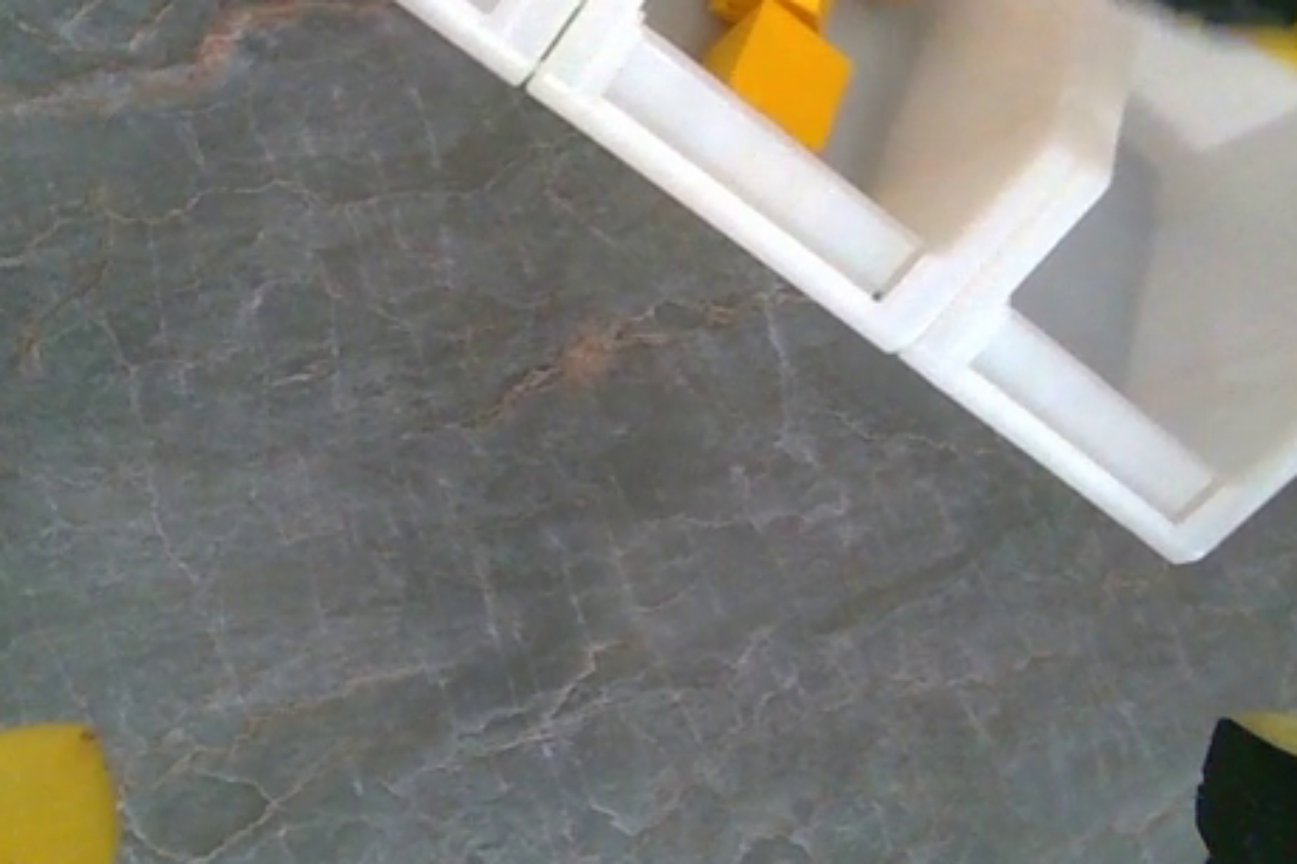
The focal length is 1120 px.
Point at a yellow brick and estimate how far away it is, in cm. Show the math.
Pixel: (771, 58)
Edge pixels: (734, 30), (837, 110)
Size in the image = sqrt((837 - 734)**2 + (110 - 30)**2) = 130 px
True size ~ 3.5 cm
Distance = focal length * true size / size in the image = 1120 * 3.5 / 130 = 30.2 cm
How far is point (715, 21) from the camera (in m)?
0.331
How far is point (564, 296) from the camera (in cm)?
28.4
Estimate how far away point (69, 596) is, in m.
0.209
